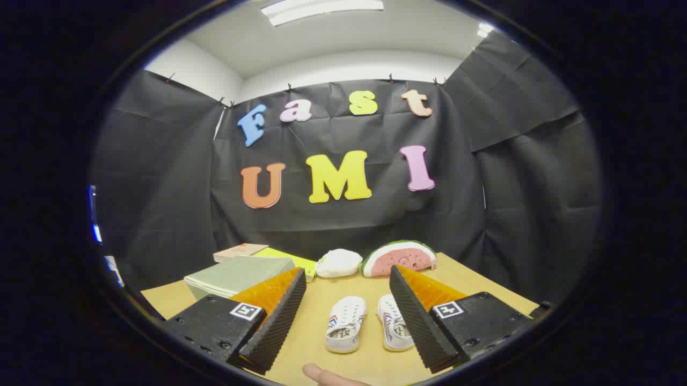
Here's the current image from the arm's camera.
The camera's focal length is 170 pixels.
- What's the depth of the watermelon-slice cushion near x=400, y=257 in this frame (centimeters)?
- 56.5 centimeters
- does the white pouch near x=338, y=263 sit further than 75 centimeters away from the lens
(yes/no)
- no
- How far back is the point at x=311, y=118 relative to the point at x=370, y=260, as seen by the camera (centimeters)?
- 40.2 centimeters
- Say which is more distant from the camera: the point at x=408, y=304 or the point at x=381, y=200.
- the point at x=381, y=200
- Tell me how far it is between the watermelon-slice cushion near x=400, y=257 and the white pouch near x=338, y=263. (Unit: centimeters)
- 22.6 centimeters
